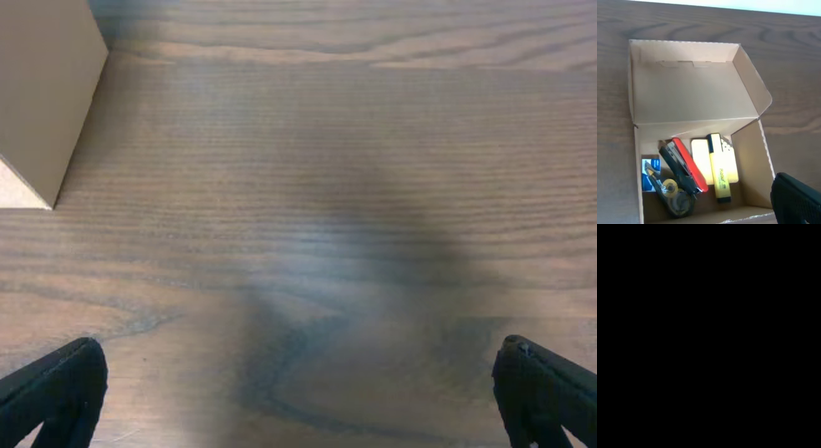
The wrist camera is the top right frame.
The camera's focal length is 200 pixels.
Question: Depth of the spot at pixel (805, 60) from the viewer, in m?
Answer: 0.562 m

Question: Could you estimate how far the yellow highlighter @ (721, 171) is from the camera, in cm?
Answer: 34.9 cm

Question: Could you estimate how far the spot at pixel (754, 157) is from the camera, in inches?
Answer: 13.4 in

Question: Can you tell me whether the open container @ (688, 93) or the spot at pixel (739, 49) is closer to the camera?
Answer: the open container @ (688, 93)

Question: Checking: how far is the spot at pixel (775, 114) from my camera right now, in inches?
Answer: 18.4 in

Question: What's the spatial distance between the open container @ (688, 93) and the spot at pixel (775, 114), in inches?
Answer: 9.2 in

